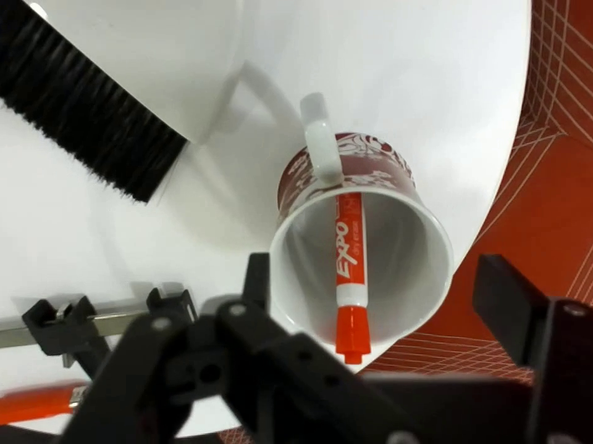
Prompt: Guess how far the surface at <457, 224> is from the lens. Use a full sentence.
Response: From the look of it, the surface at <457, 224> is 12.5 inches from the camera.

Prompt: Estimate how far from the lens the surface at <215, 349> is. Use a full sentence.
Response: The distance from the camera to the surface at <215, 349> is 4.4 inches.

Prompt: what depth is the surface at <197, 75> at
Tell me briefly.
Response: The depth of the surface at <197, 75> is 9.0 inches.

